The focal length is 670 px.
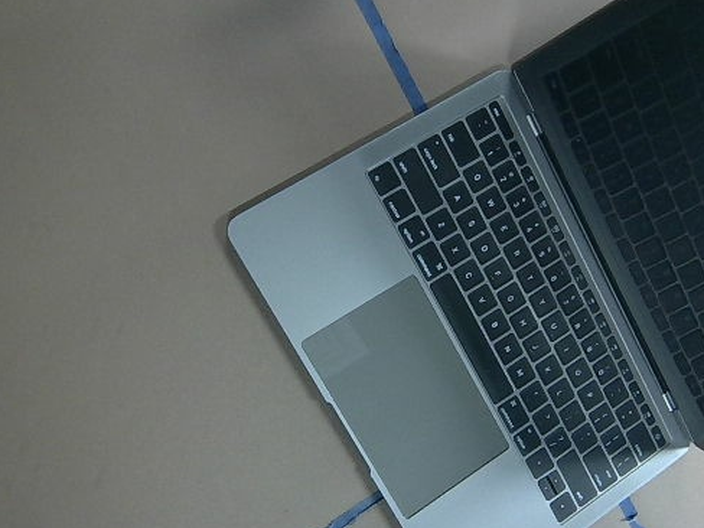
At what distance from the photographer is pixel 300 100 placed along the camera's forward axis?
41.7cm

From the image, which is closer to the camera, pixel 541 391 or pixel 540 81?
pixel 540 81

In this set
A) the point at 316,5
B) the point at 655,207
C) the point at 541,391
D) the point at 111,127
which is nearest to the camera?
the point at 655,207

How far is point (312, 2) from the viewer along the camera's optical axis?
16.45 inches

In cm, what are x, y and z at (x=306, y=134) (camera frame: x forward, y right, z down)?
(41.8, -2.8, -7.9)

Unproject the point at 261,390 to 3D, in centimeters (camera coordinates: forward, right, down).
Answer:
(41.2, -5.5, 7.8)

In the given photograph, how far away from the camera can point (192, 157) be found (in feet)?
1.320

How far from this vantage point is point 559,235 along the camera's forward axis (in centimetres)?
45.2

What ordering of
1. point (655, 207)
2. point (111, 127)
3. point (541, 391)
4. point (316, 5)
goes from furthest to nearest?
point (541, 391)
point (316, 5)
point (111, 127)
point (655, 207)

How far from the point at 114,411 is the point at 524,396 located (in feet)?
0.855

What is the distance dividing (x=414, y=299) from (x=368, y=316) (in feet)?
0.106

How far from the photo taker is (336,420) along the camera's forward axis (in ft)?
1.388

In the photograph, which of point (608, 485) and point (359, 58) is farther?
point (608, 485)

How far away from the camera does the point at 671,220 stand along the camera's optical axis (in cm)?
36.0

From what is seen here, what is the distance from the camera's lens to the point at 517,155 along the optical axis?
445 millimetres

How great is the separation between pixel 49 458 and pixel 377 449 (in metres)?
0.192

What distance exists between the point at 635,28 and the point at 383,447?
28.0 cm

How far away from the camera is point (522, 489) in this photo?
1.474 feet

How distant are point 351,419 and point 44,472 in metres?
0.179

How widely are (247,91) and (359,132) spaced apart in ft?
0.236

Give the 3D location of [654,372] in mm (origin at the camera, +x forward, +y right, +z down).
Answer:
(468, 217, 78)

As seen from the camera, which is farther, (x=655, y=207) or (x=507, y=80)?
(x=507, y=80)

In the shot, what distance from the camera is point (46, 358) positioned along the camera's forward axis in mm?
385
